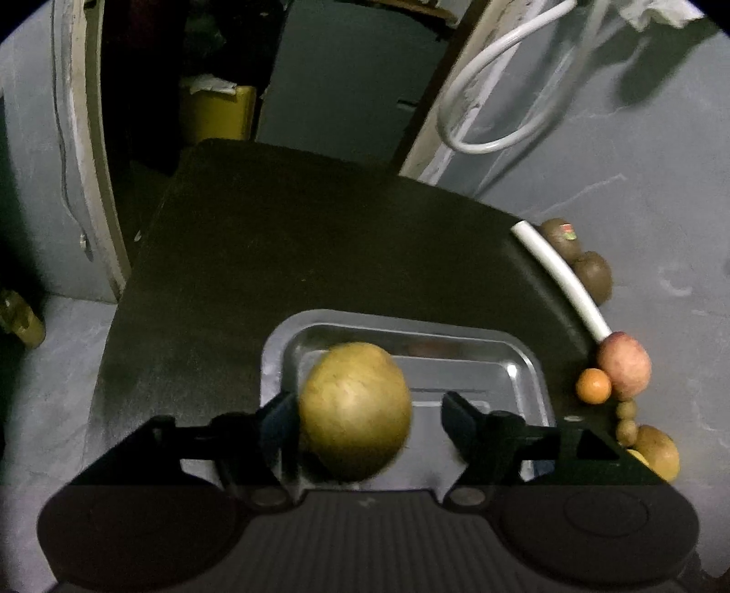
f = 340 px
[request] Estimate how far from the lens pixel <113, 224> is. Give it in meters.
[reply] 0.677m
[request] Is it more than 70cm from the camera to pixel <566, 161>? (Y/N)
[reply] N
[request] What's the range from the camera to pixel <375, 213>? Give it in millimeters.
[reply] 287mm
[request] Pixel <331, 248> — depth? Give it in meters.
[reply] 0.245m
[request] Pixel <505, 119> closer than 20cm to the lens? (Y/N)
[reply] N
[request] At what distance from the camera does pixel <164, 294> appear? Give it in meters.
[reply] 0.177m
